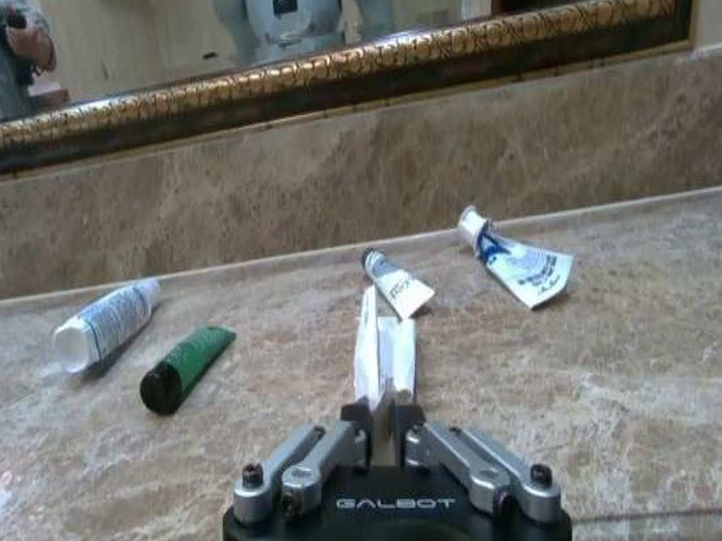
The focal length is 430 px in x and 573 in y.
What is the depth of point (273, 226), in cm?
55.6
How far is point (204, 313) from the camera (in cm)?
46.0
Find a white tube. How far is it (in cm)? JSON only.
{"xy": [103, 325], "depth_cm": 38.5}
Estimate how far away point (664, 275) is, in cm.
36.6
